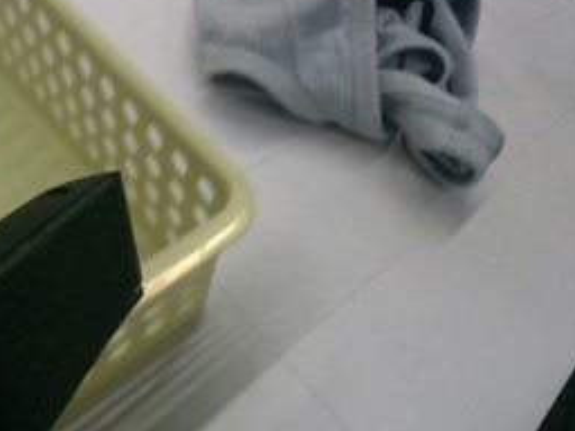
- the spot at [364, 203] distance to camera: 28 centimeters
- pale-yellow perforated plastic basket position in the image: [171, 169]
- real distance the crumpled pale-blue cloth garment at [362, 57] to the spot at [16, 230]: 24 centimeters
